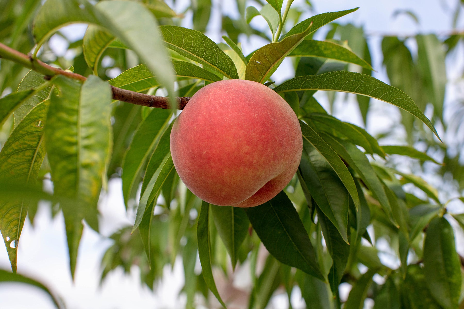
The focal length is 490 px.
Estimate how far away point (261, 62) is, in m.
0.329
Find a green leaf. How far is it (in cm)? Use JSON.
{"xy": [78, 150], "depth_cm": 23.1}
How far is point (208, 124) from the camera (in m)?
0.291
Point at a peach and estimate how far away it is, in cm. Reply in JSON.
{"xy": [236, 143], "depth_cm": 28.5}
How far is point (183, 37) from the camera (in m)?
0.323
